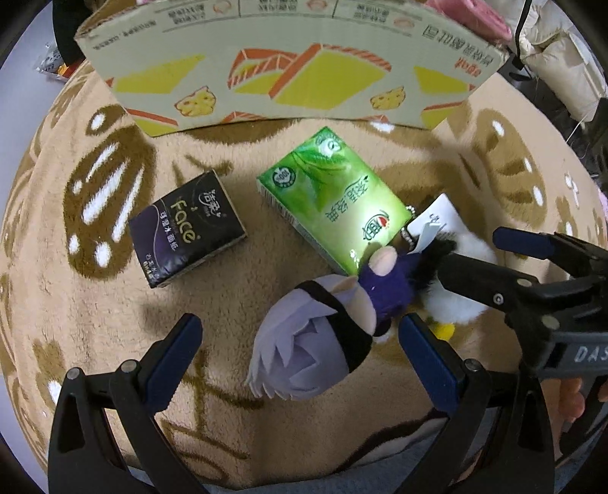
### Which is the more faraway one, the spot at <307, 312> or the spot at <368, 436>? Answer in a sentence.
Seen from the camera, of the spot at <307, 312> and the spot at <368, 436> the further one is the spot at <368, 436>.

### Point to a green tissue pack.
<334, 198>

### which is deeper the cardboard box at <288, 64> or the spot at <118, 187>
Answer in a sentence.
Out of the cardboard box at <288, 64> and the spot at <118, 187>, the one further from the camera is the spot at <118, 187>.

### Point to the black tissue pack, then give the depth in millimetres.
<186, 227>, 116 mm

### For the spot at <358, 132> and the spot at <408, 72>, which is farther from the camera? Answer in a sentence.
Measured from the camera, the farther of the spot at <358, 132> and the spot at <408, 72> is the spot at <358, 132>.

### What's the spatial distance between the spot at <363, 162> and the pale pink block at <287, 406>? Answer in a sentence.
I don't see any pale pink block in this image.

